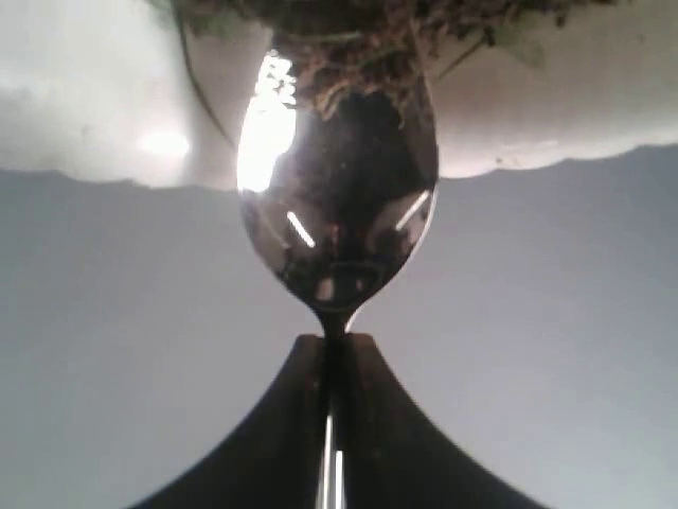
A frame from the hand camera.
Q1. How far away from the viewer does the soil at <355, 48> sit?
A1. about 100 millimeters

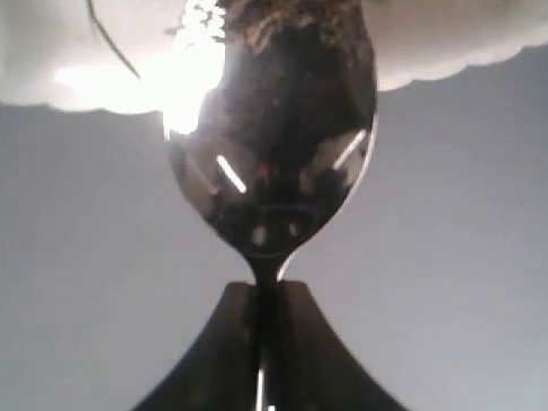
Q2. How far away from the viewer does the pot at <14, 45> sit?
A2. about 115 millimeters

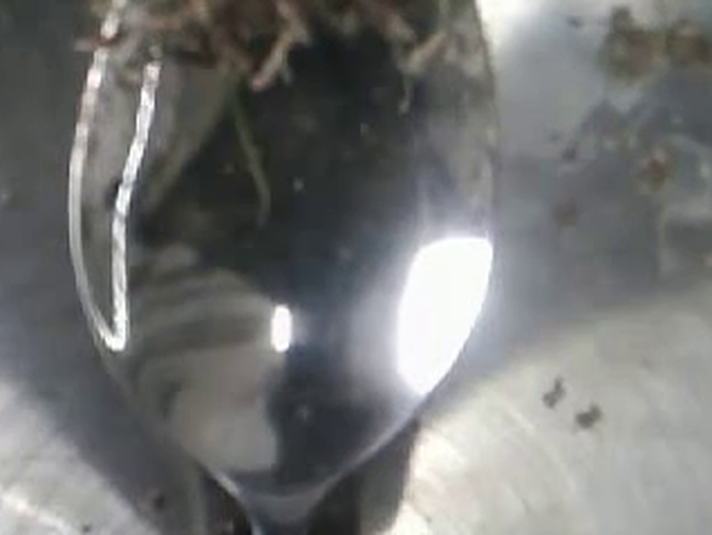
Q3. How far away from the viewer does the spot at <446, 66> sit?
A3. about 105 millimeters

